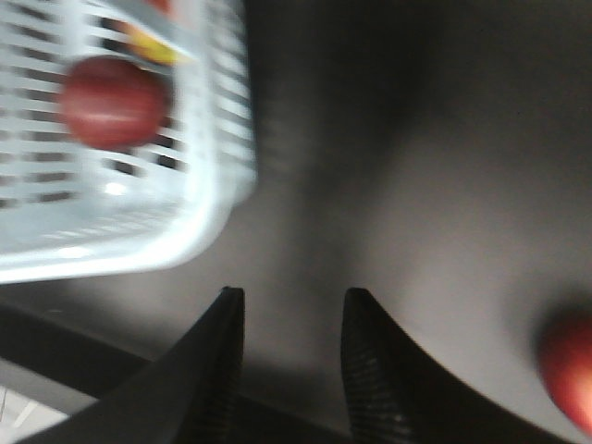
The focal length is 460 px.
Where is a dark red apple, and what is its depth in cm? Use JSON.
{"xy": [112, 101], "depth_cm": 34.1}
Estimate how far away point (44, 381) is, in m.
0.387
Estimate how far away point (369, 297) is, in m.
0.111
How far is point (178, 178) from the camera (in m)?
0.393
